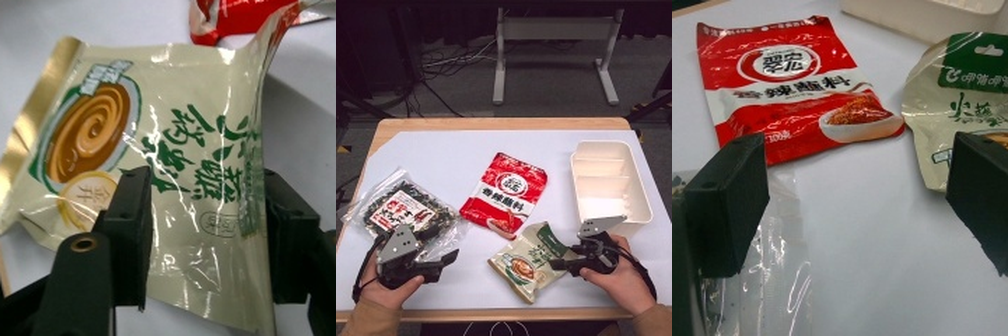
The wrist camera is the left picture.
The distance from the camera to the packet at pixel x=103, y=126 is 14.6 centimetres.
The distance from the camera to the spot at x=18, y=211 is 13.0 centimetres.
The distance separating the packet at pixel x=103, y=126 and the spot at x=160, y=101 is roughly 2.9 centimetres.
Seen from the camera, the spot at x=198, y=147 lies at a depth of 13.6 centimetres.
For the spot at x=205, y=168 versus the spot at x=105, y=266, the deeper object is the spot at x=205, y=168.
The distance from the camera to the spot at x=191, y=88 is 15.6 centimetres.
